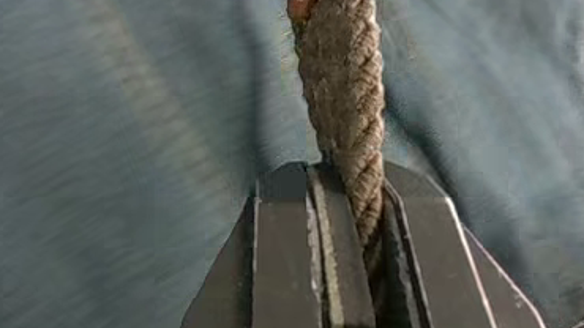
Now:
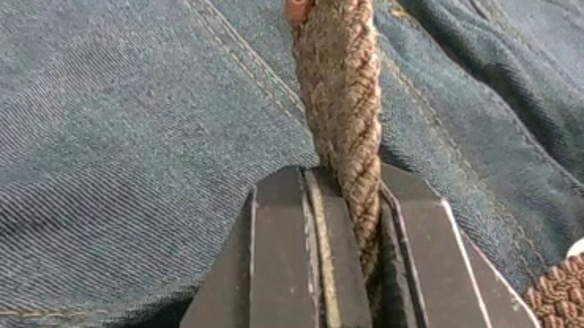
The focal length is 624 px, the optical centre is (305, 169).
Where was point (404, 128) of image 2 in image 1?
hidden
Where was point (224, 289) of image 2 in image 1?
on the gripper
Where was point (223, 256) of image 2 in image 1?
on the gripper
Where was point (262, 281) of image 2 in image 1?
on the gripper
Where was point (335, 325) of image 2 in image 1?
on the gripper
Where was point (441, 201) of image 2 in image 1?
on the gripper
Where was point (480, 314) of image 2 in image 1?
on the gripper
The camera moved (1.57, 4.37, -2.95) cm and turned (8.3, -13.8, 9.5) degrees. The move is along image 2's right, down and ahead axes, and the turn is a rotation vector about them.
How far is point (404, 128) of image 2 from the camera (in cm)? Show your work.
In image 1: hidden, so can't triangulate
Depth ≈ 19.5 cm
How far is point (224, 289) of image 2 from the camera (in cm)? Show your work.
In image 1: it moves with the camera, so can't triangulate
Depth ≈ 6.5 cm
